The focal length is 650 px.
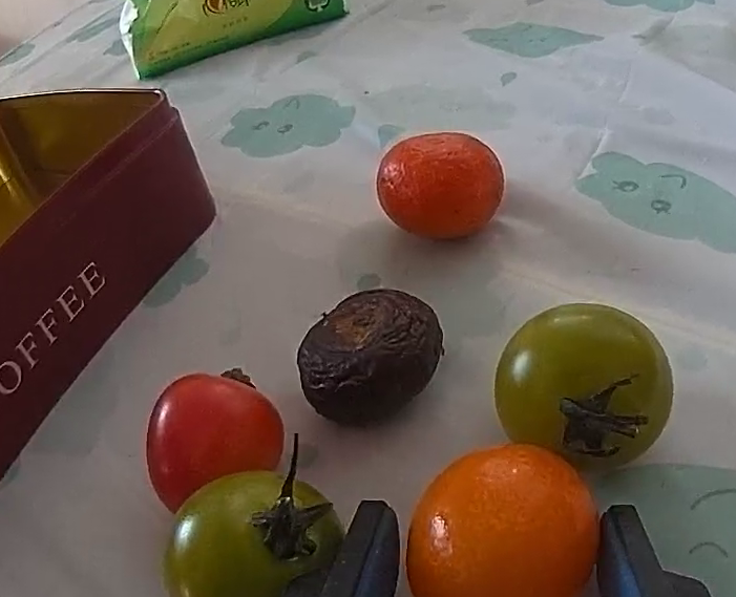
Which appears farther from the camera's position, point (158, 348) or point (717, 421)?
point (158, 348)

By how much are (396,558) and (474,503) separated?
0.021 meters

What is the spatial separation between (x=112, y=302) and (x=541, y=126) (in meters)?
0.168

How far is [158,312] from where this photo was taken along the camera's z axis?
0.684 ft

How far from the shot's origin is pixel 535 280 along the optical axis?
179 mm

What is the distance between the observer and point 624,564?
0.089 metres

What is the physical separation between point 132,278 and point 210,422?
0.094 m

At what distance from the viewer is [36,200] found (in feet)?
0.966

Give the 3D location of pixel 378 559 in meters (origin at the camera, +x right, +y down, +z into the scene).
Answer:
(0.001, 0.043, 0.102)

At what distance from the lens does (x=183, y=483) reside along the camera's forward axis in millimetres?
133

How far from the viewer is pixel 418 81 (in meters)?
0.283

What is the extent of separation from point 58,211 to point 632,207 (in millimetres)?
178

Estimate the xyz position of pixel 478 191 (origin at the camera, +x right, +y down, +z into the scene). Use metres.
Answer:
(0.031, -0.031, 0.183)

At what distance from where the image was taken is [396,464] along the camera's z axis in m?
0.147

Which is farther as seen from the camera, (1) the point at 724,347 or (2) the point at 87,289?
(2) the point at 87,289

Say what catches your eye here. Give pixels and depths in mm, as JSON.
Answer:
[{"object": "smooth round orange tomato", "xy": [503, 548], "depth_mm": 96}]

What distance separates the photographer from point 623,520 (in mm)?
101

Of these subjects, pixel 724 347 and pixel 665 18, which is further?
pixel 665 18
